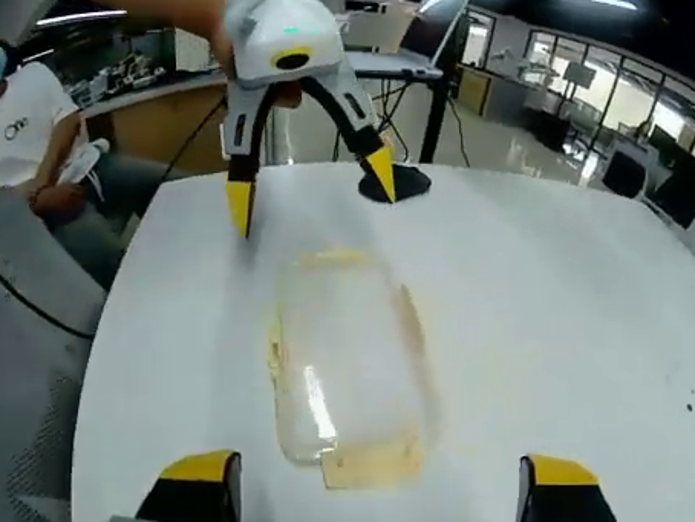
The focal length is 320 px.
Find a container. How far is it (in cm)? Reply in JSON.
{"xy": [340, 354], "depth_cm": 23.5}
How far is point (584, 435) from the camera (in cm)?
20.4
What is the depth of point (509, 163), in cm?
280.9
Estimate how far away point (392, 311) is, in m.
0.269
